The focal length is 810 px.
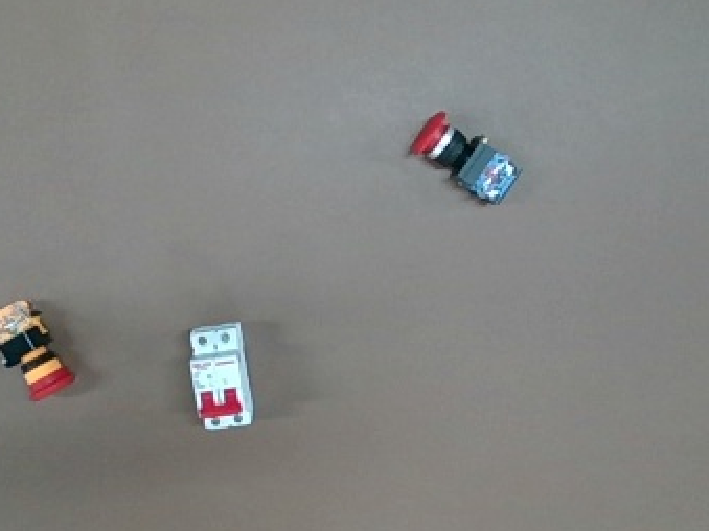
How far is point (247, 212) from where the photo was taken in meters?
0.644

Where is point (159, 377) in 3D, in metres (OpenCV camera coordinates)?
(-0.160, 0.092, 0.652)

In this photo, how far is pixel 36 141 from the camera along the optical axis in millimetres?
629

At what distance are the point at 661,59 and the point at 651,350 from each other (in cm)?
23.2

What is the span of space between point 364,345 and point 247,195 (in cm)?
15.4

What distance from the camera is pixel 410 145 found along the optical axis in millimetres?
648

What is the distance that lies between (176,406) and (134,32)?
0.298m

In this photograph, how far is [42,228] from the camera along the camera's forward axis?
0.635 meters

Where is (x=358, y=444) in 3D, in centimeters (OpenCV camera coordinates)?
(0.3, 14.9, 66.7)

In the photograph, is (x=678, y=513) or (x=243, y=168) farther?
(x=678, y=513)

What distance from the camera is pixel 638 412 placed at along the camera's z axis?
0.680 meters

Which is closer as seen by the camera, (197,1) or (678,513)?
(197,1)

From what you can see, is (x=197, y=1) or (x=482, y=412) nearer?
(x=197, y=1)

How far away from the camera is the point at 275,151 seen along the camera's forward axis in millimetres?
642

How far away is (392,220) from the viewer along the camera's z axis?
0.653m

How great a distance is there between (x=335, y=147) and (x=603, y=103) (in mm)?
213

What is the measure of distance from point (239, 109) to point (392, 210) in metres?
0.144

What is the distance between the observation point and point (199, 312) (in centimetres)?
64.9

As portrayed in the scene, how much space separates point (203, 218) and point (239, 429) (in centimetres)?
17.6

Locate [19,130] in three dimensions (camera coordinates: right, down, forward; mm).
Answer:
(-263, -106, 628)

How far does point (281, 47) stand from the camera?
2.083 ft
